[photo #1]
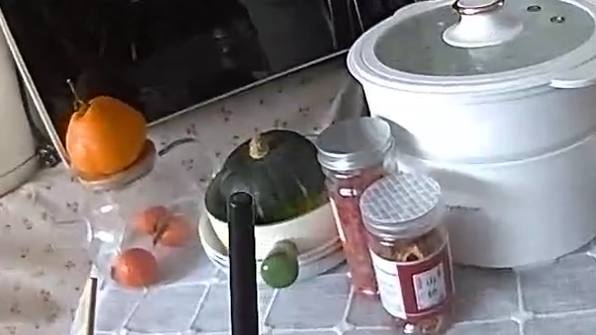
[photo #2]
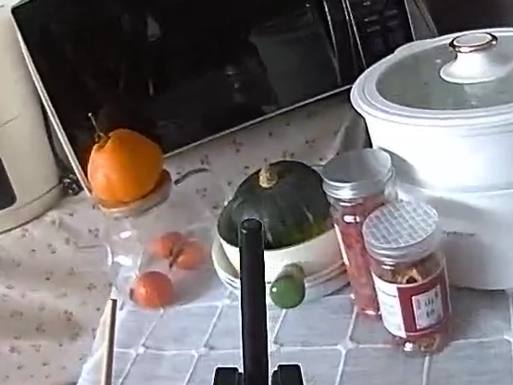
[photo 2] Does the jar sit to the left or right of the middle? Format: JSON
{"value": "right"}

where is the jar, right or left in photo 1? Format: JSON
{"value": "right"}

